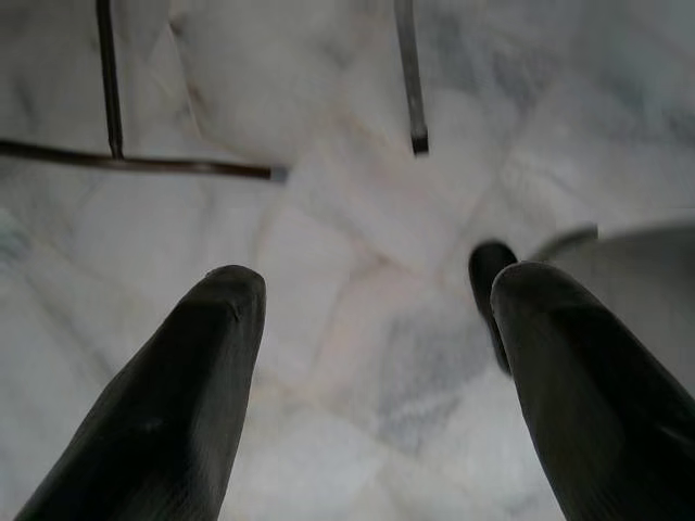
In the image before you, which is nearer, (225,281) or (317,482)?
(225,281)

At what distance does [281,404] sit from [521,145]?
1.712 feet

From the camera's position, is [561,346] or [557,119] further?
[557,119]

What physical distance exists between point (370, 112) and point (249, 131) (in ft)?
0.640

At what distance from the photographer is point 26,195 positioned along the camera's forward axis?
33.04 inches

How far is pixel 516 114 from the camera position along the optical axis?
0.617m

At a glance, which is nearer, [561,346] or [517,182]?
[561,346]

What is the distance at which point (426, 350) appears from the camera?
0.638m

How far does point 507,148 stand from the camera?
2.031ft

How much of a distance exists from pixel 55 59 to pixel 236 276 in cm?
100.1

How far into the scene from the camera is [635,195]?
58.8cm

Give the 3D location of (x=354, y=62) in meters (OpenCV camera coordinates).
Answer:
(0.006, -0.294, 0.660)

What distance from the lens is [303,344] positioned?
0.673 meters

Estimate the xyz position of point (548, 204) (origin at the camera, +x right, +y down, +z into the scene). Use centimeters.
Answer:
(27.6, -7.4, 60.9)

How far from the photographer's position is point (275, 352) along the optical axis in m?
0.682

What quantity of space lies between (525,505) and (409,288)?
34.6 centimetres

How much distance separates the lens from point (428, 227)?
0.638 meters

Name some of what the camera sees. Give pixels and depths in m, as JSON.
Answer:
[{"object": "marble floor", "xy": [348, 327], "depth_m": 0.660}]
